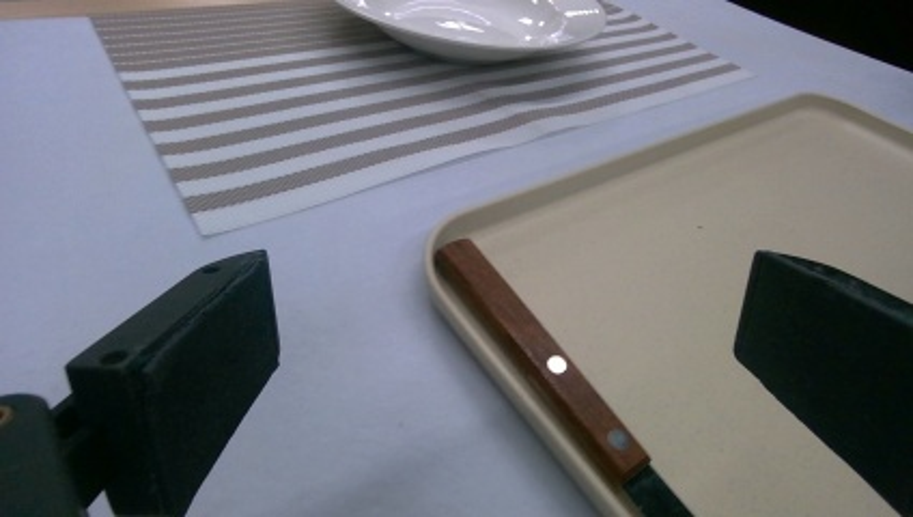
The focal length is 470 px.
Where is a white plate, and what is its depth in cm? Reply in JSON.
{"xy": [438, 35], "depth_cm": 28.0}
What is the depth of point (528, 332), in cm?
15.3
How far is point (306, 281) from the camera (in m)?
0.175
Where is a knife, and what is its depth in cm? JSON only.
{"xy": [612, 449], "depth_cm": 13.0}
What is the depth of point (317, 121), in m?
0.252
